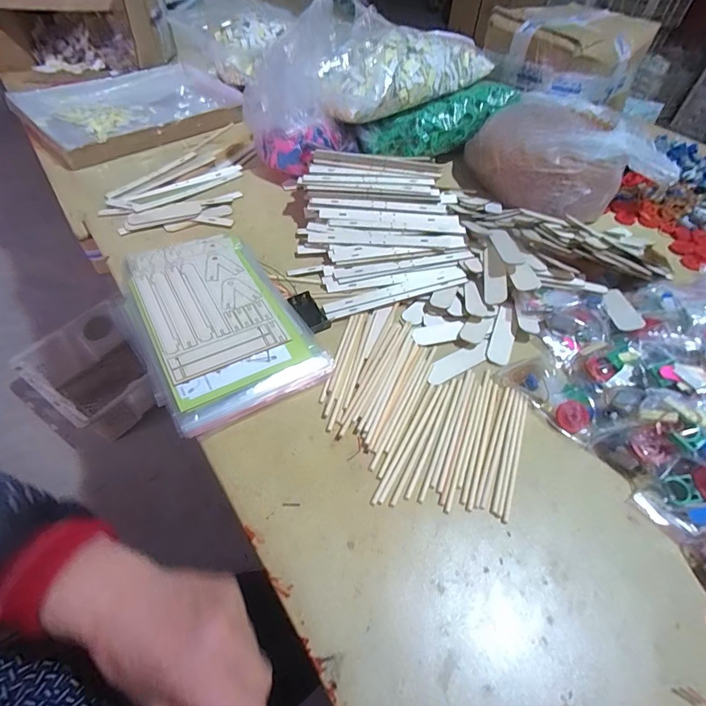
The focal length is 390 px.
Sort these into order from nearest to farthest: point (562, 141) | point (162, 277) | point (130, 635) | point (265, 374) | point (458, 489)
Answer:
point (130, 635) < point (458, 489) < point (265, 374) < point (162, 277) < point (562, 141)

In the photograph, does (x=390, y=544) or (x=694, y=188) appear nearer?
(x=390, y=544)

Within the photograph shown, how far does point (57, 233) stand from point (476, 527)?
77.11 inches

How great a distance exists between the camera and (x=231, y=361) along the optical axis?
413 millimetres

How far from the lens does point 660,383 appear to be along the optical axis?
41.6cm

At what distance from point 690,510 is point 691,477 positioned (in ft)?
0.097

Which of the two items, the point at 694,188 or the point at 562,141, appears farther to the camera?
the point at 694,188

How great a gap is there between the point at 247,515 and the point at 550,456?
0.297 metres

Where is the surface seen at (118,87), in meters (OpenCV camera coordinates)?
(-0.521, -0.589, 0.870)

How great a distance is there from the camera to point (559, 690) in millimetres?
280

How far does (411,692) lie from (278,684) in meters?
0.260

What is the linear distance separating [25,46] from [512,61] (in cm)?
111.1

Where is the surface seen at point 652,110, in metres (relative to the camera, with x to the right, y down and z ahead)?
(0.811, -0.657, 1.062)

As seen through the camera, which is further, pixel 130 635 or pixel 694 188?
pixel 694 188

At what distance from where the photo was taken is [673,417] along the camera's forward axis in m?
0.370

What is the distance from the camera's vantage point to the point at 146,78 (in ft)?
2.916

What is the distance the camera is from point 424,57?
65.3 centimetres

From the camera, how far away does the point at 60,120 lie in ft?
2.510

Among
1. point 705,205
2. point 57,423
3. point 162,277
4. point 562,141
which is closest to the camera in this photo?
point 162,277

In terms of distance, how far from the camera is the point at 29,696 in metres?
0.322

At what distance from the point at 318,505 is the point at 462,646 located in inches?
5.98

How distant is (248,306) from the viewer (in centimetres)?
46.2

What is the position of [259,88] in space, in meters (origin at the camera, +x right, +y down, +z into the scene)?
(-0.155, -0.438, 0.650)
